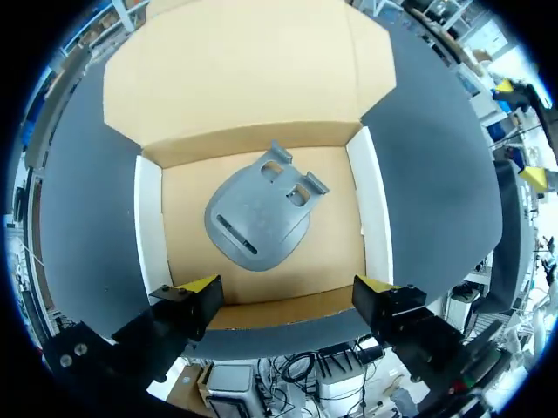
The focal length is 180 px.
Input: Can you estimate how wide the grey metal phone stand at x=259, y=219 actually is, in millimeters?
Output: 86 millimeters
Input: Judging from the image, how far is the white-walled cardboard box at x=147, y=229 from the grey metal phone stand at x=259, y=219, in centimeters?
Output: 10.2 centimeters
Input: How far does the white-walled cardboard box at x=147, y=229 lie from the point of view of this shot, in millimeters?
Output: 125 millimeters
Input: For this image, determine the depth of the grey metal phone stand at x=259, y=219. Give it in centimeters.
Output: 15.2 centimeters
